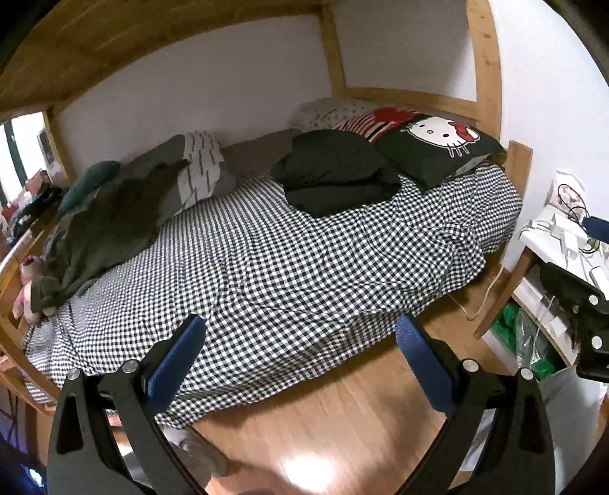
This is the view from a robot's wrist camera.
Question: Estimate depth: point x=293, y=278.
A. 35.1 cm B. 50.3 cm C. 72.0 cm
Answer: B

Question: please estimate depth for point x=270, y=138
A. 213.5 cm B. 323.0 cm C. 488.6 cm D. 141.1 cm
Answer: D

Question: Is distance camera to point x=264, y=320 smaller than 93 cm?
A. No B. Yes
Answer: B

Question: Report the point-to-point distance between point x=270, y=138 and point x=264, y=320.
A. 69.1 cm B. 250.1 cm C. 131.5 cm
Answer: C

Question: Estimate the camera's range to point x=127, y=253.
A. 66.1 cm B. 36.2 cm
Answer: A

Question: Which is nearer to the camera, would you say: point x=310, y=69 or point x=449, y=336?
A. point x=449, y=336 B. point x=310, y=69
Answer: A

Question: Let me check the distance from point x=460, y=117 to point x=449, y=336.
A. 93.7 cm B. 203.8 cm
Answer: A

